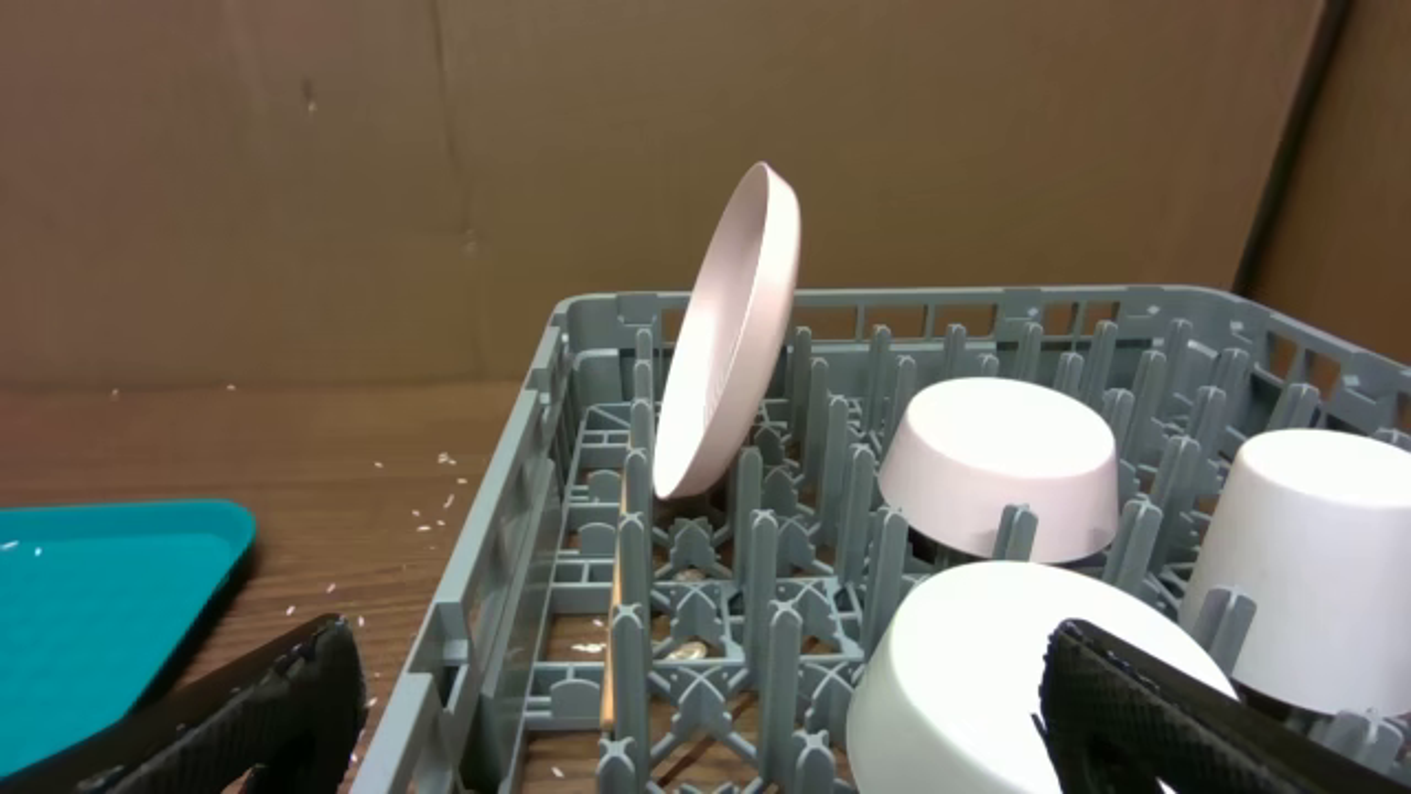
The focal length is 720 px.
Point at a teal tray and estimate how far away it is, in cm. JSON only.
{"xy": [115, 570], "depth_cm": 39.1}
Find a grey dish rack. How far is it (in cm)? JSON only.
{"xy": [477, 693], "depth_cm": 23.8}
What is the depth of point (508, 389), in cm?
61.2
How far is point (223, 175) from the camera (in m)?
0.545
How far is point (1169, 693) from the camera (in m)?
0.071
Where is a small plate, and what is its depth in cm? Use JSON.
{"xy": [697, 453], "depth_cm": 32.0}
